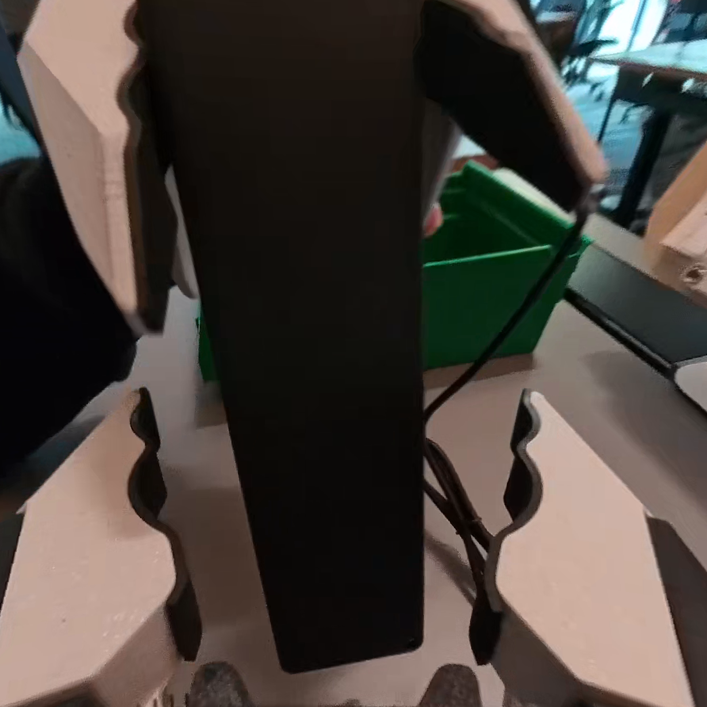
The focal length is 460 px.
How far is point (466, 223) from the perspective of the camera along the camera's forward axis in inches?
21.13

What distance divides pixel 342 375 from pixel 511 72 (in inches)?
2.36

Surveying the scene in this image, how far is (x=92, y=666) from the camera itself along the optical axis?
0.174ft

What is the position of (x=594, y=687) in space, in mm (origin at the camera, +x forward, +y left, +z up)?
(54, -31, -43)

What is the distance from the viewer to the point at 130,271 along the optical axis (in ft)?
0.21

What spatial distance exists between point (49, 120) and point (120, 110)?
1.7 cm

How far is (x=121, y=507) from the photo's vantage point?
0.08 m

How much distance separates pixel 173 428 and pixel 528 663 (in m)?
0.33

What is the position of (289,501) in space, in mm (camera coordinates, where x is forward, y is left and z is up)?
(109, 16, -37)

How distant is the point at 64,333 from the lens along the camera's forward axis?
0.773ft

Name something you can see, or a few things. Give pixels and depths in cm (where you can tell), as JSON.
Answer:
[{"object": "green bin", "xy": [488, 289], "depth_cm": 35.8}, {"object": "thin black cable", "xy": [542, 287]}]

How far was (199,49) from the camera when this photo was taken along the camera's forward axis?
0.09m

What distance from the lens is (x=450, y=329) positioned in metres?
0.38

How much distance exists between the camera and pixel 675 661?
58 millimetres

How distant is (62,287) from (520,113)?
0.22 metres
